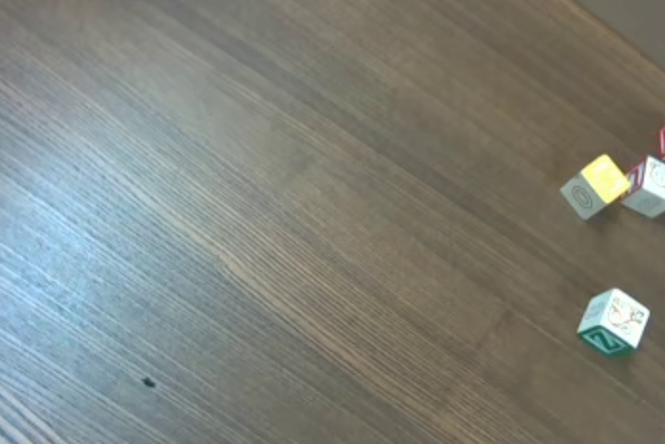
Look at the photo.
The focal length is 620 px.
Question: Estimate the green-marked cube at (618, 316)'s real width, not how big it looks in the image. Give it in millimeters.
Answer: 39

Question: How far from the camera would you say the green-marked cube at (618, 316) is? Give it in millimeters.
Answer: 404

